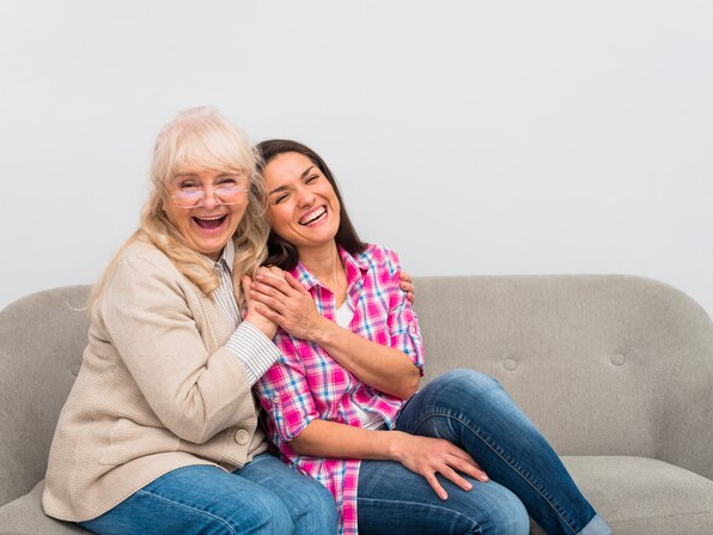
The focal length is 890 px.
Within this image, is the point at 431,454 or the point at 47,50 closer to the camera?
the point at 431,454

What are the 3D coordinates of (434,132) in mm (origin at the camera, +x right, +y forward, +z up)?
(225, 2542, 388)

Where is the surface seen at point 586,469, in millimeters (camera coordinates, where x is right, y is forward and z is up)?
(533, 2049, -468)

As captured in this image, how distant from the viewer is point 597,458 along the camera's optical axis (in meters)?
2.18

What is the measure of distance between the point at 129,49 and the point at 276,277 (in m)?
0.95

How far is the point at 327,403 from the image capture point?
1.90 metres

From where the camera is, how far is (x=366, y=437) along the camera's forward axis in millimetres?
1831

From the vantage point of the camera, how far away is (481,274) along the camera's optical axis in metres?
2.50

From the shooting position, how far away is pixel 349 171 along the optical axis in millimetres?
2527

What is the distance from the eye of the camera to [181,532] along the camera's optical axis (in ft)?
5.11

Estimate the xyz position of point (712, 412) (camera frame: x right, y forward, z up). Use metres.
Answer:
(0.86, 2.14, -0.35)

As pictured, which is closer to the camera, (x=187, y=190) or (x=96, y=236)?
(x=187, y=190)

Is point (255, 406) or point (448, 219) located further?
point (448, 219)

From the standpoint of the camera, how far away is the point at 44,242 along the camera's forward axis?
98.3 inches

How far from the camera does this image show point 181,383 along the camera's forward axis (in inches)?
63.2

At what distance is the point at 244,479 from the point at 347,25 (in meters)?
1.37

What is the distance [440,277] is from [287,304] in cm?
65

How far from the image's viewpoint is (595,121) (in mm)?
2598

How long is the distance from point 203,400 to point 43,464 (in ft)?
2.11

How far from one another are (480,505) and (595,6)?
5.13 feet

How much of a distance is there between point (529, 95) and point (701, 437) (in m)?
1.06
